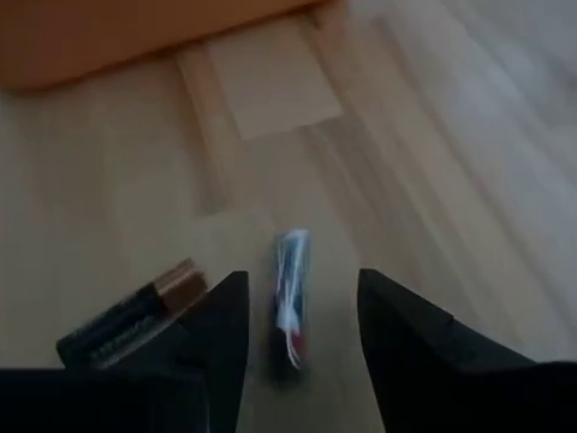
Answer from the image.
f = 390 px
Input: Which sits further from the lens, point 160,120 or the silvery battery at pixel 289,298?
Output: point 160,120
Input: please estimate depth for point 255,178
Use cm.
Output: 13.7
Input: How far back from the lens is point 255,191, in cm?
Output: 13.4
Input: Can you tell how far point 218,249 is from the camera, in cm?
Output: 12.3
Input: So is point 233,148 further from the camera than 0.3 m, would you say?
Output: no
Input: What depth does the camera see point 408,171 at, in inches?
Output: 5.6
